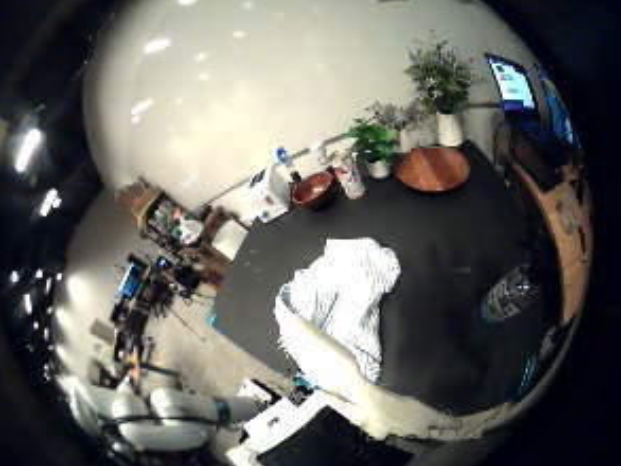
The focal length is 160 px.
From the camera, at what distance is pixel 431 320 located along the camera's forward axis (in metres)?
0.259

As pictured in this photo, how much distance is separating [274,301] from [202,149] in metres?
1.182

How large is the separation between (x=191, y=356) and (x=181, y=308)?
1395 mm

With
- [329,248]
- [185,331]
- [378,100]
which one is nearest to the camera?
[329,248]

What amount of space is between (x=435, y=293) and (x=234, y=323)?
634 mm

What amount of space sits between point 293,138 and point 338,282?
2.517 feet

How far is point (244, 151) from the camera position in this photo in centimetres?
91.4

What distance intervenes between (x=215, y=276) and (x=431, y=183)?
7.843 ft

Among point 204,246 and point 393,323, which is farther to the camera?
point 204,246

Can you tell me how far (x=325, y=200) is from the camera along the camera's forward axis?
23.79 inches

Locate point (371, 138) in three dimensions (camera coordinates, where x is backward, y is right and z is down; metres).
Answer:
(-0.452, 0.201, -0.300)

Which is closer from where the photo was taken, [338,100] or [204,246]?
[338,100]

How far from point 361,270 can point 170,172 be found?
1.950 m

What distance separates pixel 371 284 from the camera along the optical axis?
0.324 meters

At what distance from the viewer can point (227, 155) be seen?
0.966 metres

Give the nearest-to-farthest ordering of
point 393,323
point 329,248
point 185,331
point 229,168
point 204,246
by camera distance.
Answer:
point 393,323 < point 329,248 < point 229,168 < point 204,246 < point 185,331

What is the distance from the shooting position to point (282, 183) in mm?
856

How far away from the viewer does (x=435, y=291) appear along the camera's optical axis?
289 millimetres

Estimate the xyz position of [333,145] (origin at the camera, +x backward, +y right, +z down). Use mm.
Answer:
(-757, 124, -450)

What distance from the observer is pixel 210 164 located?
1.061 meters

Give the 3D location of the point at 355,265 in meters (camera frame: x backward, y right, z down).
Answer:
(-0.354, 0.101, 0.074)

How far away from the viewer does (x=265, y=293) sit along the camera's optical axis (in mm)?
535
